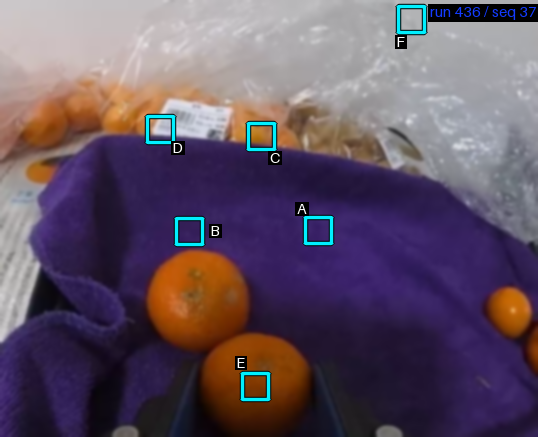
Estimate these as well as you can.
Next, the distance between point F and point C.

Roughly 26.9 centimetres.

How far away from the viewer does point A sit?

I'd say 22.0 centimetres.

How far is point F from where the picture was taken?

It's about 34.3 centimetres away.

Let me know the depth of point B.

It's 18.9 centimetres away.

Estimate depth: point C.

Maybe 26.2 centimetres.

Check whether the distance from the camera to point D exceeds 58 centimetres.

No.

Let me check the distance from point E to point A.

Best guess: 13.7 centimetres.

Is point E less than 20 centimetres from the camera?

Yes.

